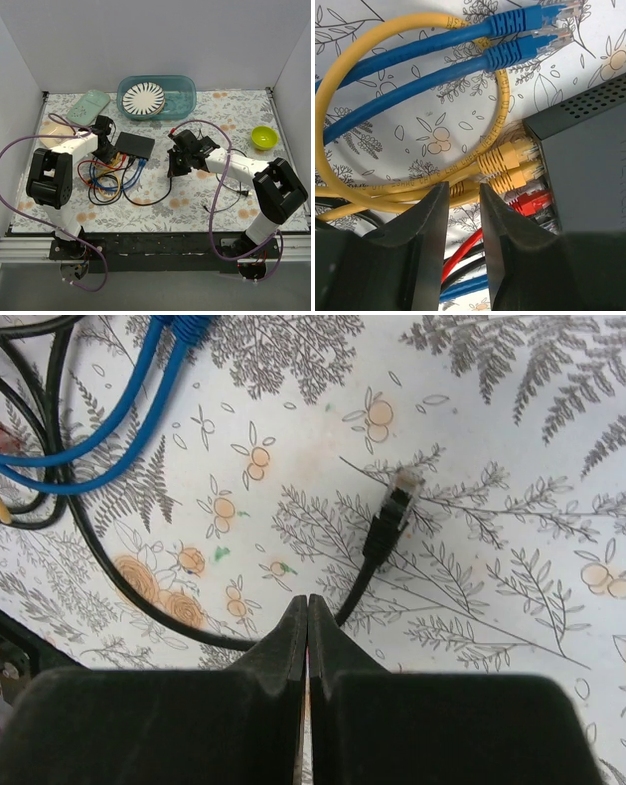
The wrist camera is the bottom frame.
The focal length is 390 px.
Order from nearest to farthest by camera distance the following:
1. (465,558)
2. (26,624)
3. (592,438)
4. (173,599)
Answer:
(592,438) < (465,558) < (173,599) < (26,624)

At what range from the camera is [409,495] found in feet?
0.491

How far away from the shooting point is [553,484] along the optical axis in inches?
5.69

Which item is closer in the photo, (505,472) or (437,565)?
(505,472)

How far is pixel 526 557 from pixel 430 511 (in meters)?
0.043

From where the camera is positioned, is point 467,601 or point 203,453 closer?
point 467,601

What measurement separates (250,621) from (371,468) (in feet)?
0.378

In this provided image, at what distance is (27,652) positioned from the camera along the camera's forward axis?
342 millimetres

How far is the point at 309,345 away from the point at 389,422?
4.6 centimetres

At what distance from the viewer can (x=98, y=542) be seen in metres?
0.254

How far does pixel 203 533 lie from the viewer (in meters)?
0.219

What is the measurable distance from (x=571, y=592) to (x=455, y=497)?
0.197 ft

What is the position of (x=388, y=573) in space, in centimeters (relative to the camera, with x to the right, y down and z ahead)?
(3.6, 1.1, 18.3)

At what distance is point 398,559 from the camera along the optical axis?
17.9 centimetres

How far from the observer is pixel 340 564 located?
0.191 m

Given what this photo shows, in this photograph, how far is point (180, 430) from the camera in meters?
0.200

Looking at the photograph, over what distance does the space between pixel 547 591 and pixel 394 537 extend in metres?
0.067

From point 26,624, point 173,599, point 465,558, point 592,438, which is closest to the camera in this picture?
point 592,438

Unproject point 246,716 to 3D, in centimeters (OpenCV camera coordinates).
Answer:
(-0.6, 1.5, 3.5)

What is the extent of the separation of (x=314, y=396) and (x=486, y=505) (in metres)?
0.084

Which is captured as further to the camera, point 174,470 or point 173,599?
point 173,599

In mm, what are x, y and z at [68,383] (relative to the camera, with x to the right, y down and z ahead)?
(-137, -94, 218)

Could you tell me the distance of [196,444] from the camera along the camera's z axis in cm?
19.9
